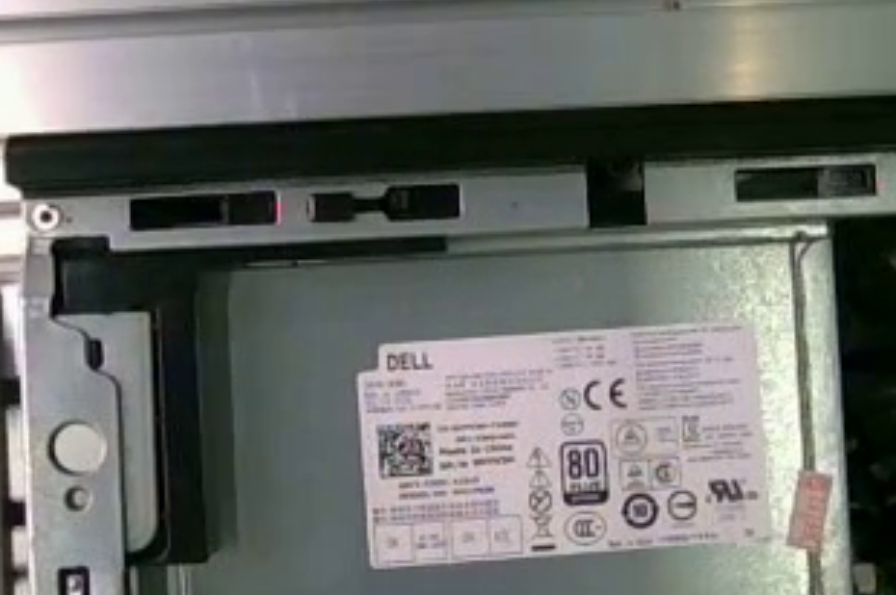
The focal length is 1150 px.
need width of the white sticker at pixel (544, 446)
4.2cm
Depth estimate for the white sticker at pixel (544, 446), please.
21.8cm
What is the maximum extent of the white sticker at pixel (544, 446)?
7.7cm
